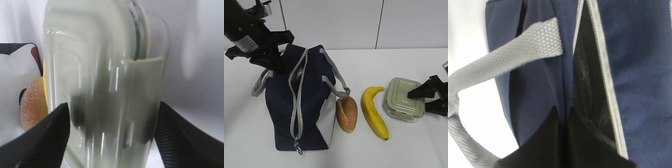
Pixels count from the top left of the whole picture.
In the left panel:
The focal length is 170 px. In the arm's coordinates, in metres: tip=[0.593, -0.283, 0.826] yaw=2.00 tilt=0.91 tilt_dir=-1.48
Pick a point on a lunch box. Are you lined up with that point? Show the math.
Lunch box: at (105, 88)
Going straight down, the gripper lands at: (111, 113)
Error right in the image ≈ 0.022 m, ignoring height (the point only appears left of the landing spot because of the viewpoint)
Error up in the image ≈ 0.025 m
Image right, in the arm's axes = (cos(yaw), sin(yaw)) = (cos(2.00), sin(2.00)) = (-0.416, 0.909)
Image up, in the arm's axes = (-sin(yaw), cos(yaw)) = (-0.909, -0.416)
Move = error right × image right + error up × image up = 0.022 × (-0.416, 0.909) + 0.025 × (-0.909, -0.416) = (-0.032, 0.010) m
Goal = tip + move = (0.593, -0.283) + (-0.032, 0.010) = (0.561, -0.273) m
Length of the move = √((-0.032)² + 0.010²) = 0.034 m
Lined up (within 0.02 m)? 0.034 ≥ 0.02, so no
